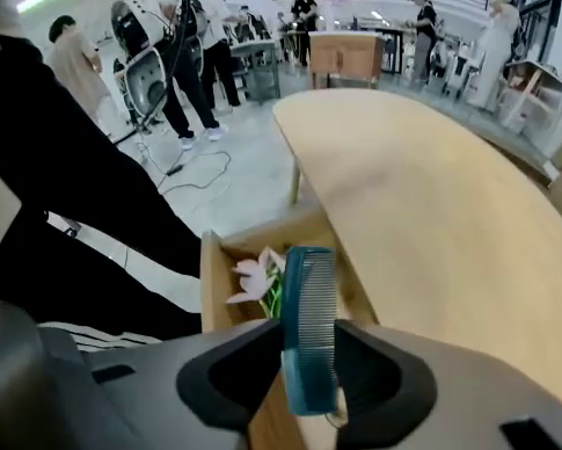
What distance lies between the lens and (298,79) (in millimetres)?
2023

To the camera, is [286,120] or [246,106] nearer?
[286,120]

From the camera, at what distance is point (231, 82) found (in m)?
1.937

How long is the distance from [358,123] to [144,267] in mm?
1108

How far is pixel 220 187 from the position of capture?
1.060 meters

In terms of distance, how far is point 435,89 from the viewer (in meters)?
1.445

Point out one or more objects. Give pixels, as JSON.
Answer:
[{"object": "teal comb", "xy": [311, 303]}]

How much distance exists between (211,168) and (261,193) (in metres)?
0.492

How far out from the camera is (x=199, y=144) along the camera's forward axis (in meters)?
1.494

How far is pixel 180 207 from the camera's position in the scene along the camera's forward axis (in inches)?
39.59

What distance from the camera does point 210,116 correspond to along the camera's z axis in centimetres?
140.5

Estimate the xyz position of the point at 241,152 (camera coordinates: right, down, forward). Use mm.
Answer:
(-305, -546, 1286)

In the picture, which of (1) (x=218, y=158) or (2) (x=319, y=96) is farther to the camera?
(1) (x=218, y=158)

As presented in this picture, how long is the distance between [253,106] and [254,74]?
1.337 feet

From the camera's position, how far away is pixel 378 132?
0.986ft

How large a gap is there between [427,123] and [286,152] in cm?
98.7

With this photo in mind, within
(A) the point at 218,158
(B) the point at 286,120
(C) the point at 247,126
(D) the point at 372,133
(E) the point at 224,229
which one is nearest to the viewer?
(D) the point at 372,133

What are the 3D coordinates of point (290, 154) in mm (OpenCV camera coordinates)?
(58, -493, 1193)
